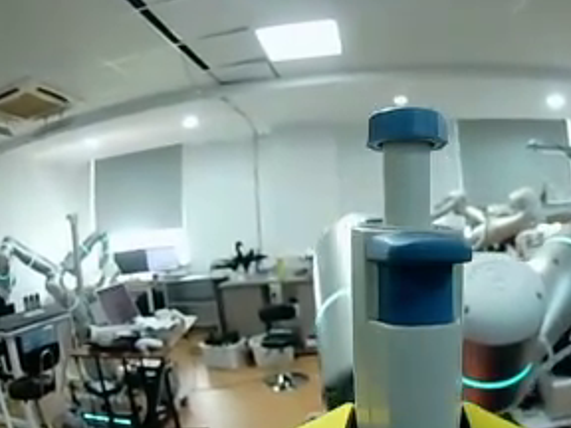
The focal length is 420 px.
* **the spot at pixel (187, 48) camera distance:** 3.07 m
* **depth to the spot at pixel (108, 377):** 2.52 m
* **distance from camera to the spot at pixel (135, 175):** 5.99 m
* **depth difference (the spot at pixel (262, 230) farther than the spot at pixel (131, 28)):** 2.87 m
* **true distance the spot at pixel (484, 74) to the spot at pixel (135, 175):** 4.81 m
